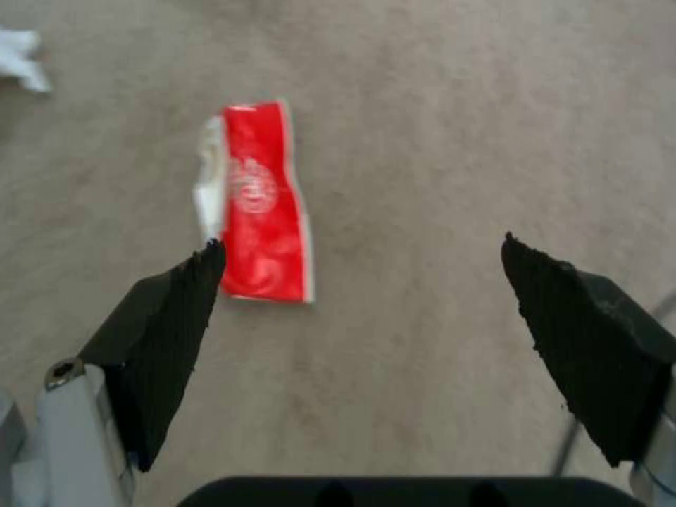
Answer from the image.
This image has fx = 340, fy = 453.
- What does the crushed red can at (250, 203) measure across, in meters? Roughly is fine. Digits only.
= 0.10
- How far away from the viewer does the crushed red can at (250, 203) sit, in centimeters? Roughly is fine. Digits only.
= 31
